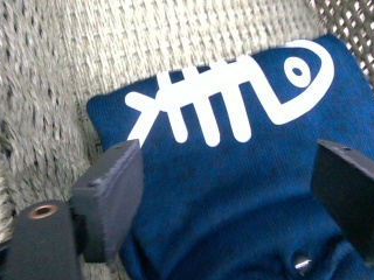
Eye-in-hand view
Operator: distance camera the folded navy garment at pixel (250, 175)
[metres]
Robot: 0.181 m.
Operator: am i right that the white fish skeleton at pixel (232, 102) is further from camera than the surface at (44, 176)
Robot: Yes.
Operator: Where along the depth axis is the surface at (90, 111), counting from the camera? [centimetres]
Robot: 19.6 cm.
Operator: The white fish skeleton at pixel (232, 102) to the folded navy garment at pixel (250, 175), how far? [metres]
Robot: 0.059 m.
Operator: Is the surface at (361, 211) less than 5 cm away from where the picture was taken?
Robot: No.
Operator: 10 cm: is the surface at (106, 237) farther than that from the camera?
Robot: No.
